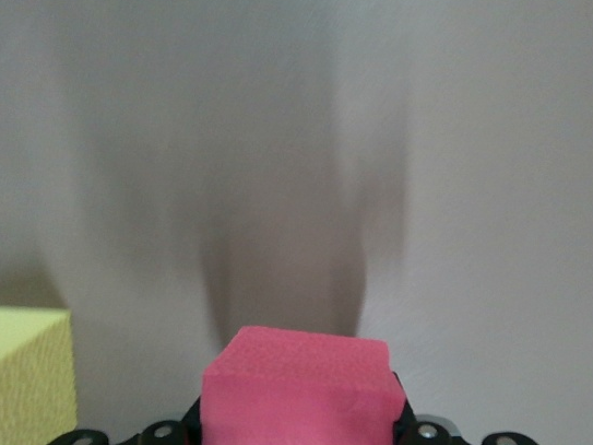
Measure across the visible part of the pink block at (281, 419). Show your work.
Physical size ≈ 5.4 cm
Opposite edges: (201, 416), (392, 424)
Size in pixels = sqrt((392 - 201)^2 + (424 - 416)^2) = 191 px
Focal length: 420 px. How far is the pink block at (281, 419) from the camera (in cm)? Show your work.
Depth = focal length * physical size / size in pixels = 420 * 5.4 / 191 = 11.9 cm
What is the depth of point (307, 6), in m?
0.172
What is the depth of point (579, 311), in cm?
21.1
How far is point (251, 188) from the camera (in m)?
0.188
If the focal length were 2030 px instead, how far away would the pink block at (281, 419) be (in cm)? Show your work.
Depth = focal length * physical size / size in pixels = 2030 * 5.4 / 191 = 57.4 cm
